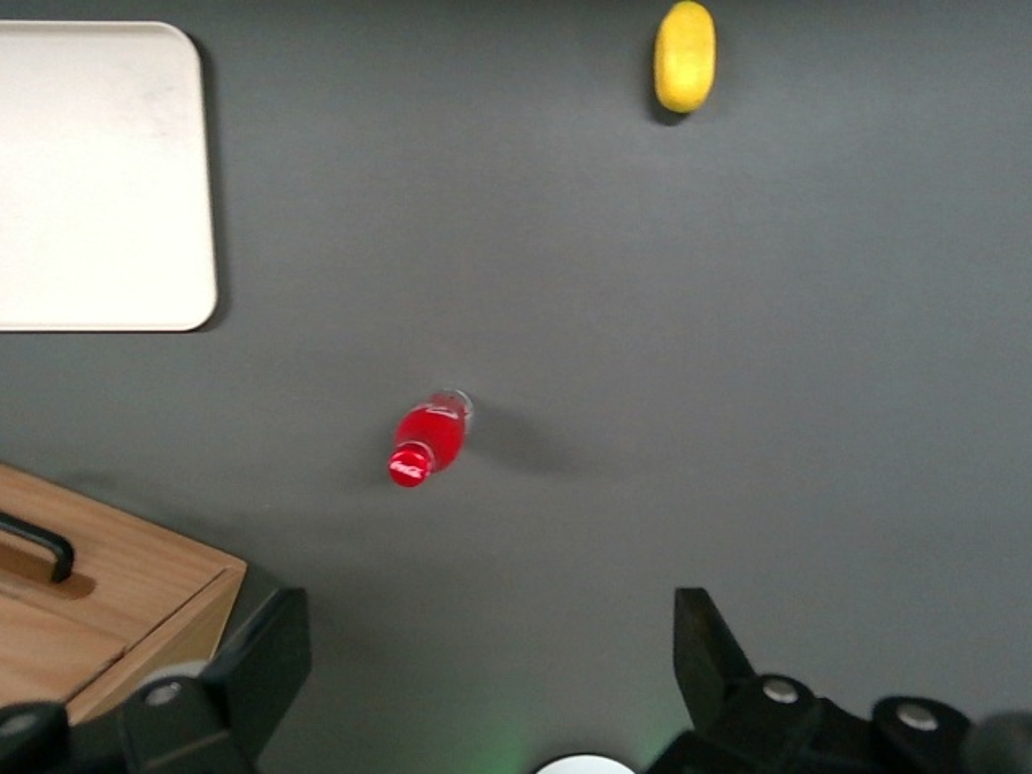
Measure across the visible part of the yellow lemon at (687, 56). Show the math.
True size ≈ 4.8 cm
Endpoints: (655, 56), (715, 56)
Apparent size = 715 − 655 = 60 px
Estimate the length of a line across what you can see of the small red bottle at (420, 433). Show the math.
True size ≈ 5.0 cm
Endpoints: (400, 423), (458, 452)
Apparent size = √((458 − 400)² + (452 − 423)²) = 65 px
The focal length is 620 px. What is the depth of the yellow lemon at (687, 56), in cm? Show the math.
Depth = focal length × true size ÷ apparent size = 620 × 4.8 ÷ 60 = 49.6 cm
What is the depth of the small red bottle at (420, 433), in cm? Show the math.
Depth = focal length × true size ÷ apparent size = 620 × 5.0 ÷ 65 = 47.7 cm
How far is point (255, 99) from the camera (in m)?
0.557
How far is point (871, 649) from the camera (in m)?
0.643
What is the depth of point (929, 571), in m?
0.631
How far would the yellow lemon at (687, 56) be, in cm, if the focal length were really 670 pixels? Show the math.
Depth = focal length × true size ÷ apparent size = 670 × 4.8 ÷ 60 = 53.6 cm
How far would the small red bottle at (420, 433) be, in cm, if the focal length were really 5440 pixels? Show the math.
Depth = focal length × true size ÷ apparent size = 5440 × 5.0 ÷ 65 = 418.5 cm
